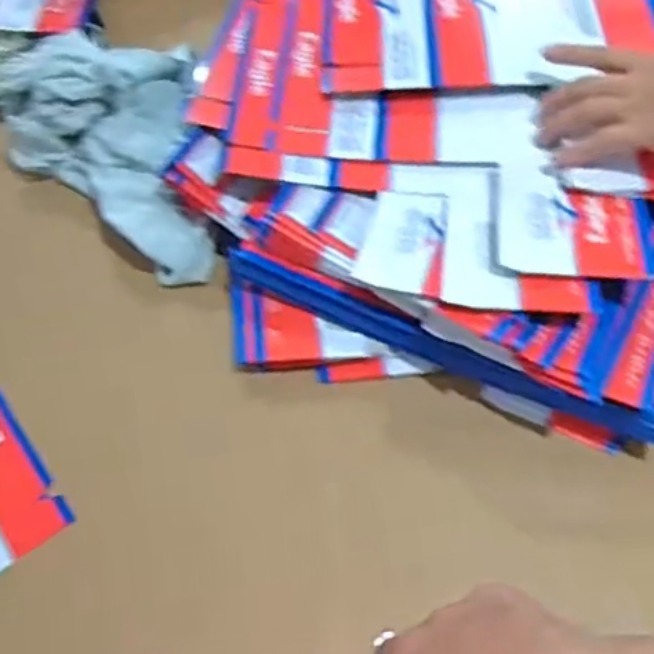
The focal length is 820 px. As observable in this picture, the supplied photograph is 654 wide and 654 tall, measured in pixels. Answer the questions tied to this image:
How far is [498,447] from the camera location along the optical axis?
2.211ft

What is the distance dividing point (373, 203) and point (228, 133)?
0.139 m

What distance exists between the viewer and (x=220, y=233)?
2.344 feet

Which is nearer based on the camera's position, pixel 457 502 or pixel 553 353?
pixel 553 353

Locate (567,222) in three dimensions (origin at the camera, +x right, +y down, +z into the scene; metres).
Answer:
(0.177, -0.077, 0.618)

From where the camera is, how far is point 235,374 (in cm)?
68.1

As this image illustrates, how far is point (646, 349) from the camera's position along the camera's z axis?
24.27 inches

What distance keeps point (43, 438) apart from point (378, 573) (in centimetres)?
28.8

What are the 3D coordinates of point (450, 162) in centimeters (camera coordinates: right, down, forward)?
(9.9, -13.3, 66.6)

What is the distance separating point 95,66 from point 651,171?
0.469 m

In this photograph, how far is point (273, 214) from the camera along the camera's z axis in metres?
0.641

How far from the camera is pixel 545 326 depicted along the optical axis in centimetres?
59.4

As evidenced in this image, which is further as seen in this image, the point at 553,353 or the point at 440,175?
the point at 440,175

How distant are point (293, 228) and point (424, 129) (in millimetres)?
145

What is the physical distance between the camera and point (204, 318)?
2.290 ft

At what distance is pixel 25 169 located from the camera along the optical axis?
748 mm

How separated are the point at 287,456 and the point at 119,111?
1.157 feet

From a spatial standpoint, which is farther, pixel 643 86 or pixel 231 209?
pixel 231 209

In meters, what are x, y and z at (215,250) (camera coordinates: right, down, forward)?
(-0.098, -0.067, 0.714)

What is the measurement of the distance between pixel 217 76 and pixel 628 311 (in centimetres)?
38.3

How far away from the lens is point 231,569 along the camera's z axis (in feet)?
2.176
